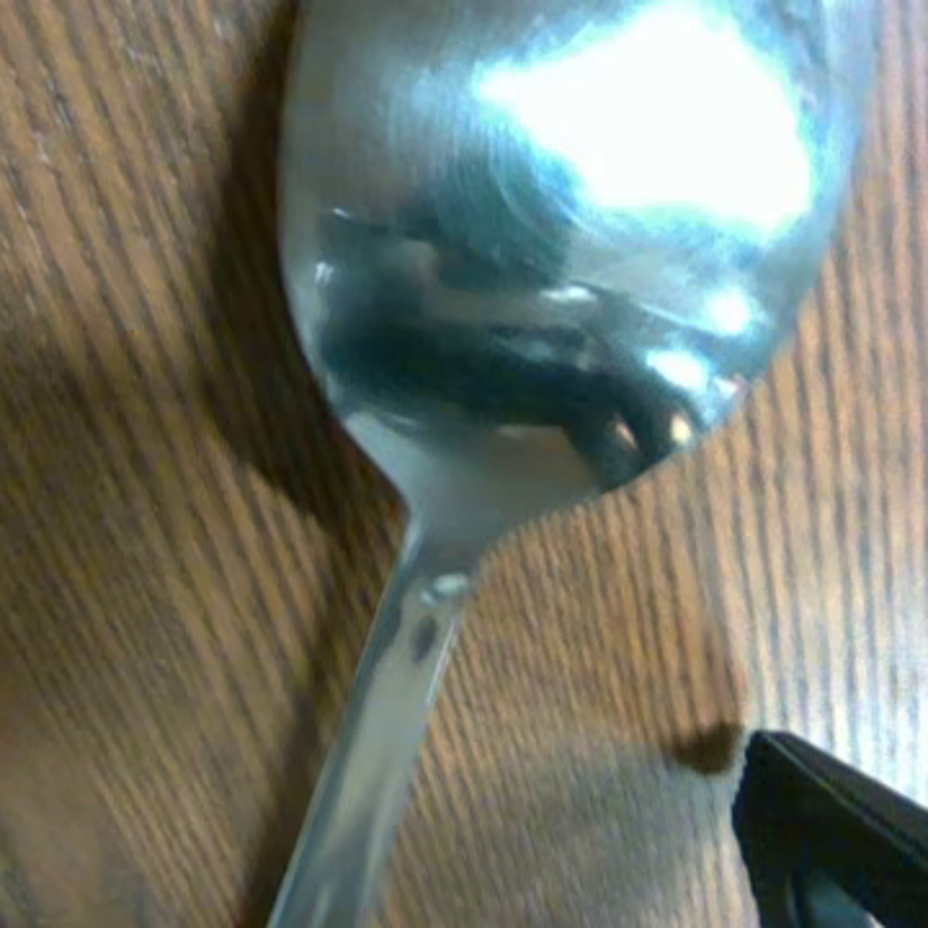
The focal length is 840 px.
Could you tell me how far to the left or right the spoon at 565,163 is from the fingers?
right 1.6 cm

